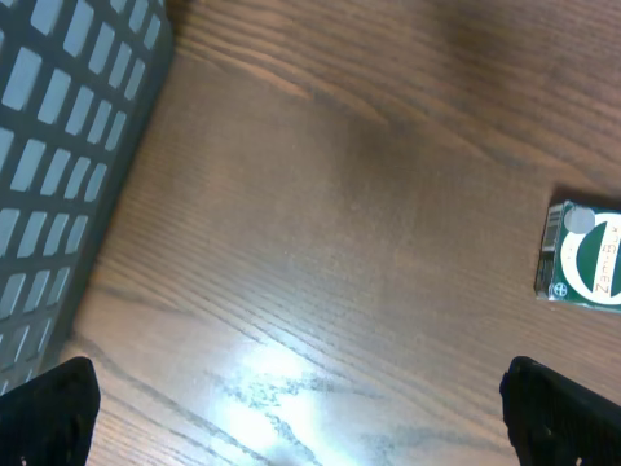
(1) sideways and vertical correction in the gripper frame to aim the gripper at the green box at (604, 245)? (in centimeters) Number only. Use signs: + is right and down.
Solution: (+19.2, +4.7)
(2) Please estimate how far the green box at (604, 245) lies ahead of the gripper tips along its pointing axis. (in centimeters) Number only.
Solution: 15.8
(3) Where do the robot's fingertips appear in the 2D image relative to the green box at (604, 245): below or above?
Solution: below
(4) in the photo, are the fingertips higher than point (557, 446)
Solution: yes
